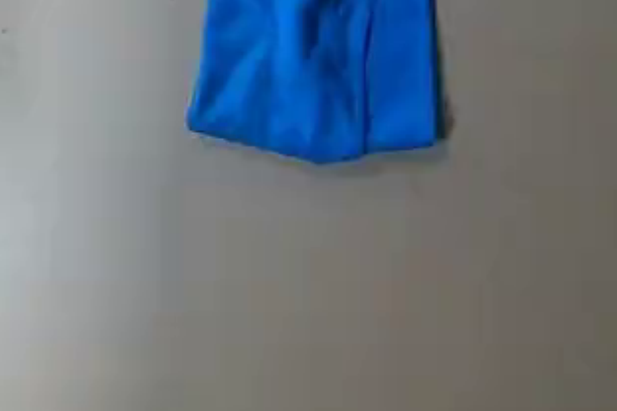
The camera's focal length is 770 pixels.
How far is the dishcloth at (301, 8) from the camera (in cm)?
50.1
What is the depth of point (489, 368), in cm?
55.6
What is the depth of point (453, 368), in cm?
55.6
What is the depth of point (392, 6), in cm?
50.1
